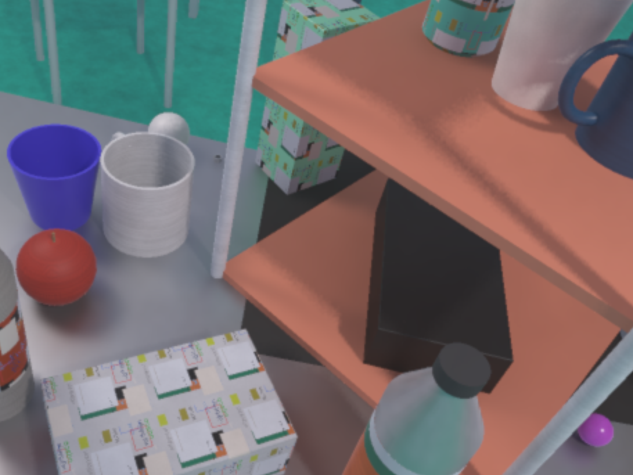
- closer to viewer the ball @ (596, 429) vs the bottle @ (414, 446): The bottle
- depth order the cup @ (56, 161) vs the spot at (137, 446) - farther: The cup @ (56, 161)
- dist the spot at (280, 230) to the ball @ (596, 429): 343 mm
